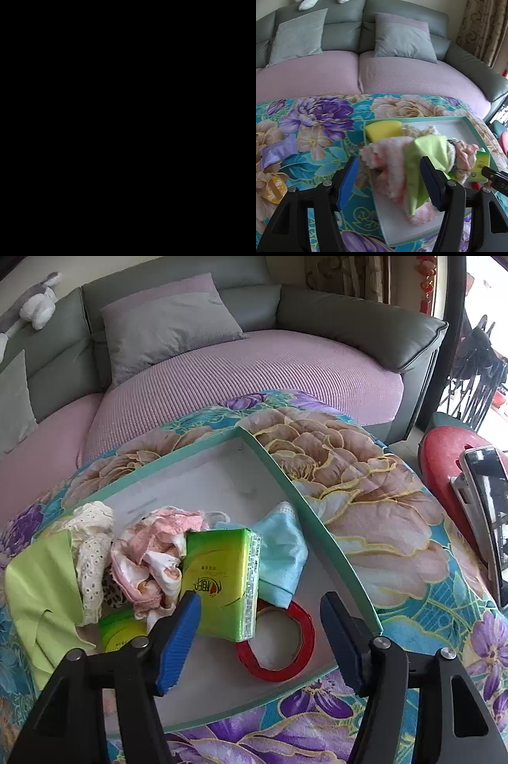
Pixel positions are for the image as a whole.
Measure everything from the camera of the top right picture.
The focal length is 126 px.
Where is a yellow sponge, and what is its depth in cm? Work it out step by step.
Pixel: (383, 130)
Edge pixels: (365, 133), (402, 126)
Apparent size = √((402 - 365)² + (133 - 126)²) = 38 px
Real size ≈ 7.3 cm
Distance from the camera = focal length · real size / apparent size = 126 · 7.3 / 38 = 24.2 cm
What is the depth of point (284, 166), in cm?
17.4
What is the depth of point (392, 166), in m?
0.157
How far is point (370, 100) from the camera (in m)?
0.339
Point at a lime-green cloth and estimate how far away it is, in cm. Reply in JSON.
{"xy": [432, 150], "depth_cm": 16.8}
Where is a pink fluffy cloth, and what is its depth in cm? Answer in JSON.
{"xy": [389, 170], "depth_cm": 16.2}
